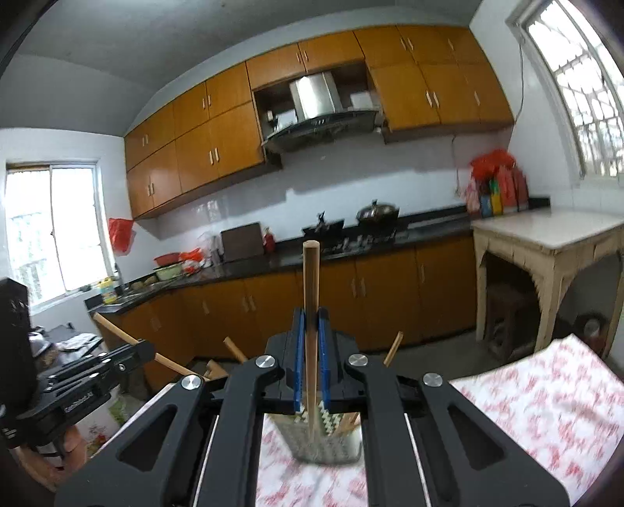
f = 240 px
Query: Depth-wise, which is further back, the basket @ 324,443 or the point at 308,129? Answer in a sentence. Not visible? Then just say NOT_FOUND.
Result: Ranking the basket @ 324,443 and the point at 308,129 by depth, the farther comes out as the point at 308,129.
